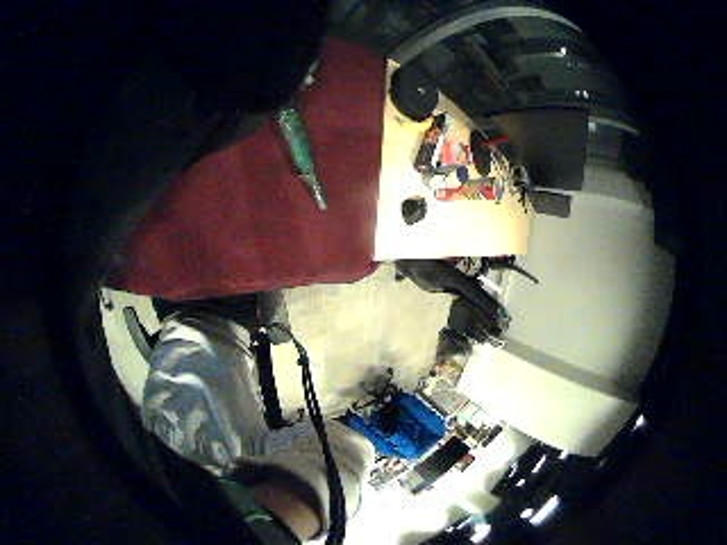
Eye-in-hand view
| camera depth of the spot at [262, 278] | 34.7 centimeters |
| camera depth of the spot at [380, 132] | 44.2 centimeters |
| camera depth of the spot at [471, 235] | 68.6 centimeters |
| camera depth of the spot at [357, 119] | 40.2 centimeters |
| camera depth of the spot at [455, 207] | 63.5 centimeters |
